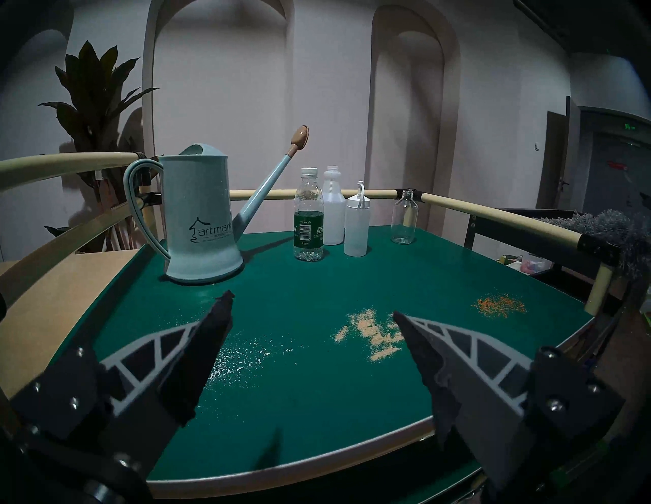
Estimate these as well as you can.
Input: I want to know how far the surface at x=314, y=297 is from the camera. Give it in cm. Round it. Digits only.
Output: 38
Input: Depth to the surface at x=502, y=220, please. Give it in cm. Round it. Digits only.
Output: 50
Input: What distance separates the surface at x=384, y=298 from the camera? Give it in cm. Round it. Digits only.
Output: 38
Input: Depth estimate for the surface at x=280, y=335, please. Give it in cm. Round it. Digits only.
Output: 29
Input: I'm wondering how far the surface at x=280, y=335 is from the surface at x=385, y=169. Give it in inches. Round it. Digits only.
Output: 74
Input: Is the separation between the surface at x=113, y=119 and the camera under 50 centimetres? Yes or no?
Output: no
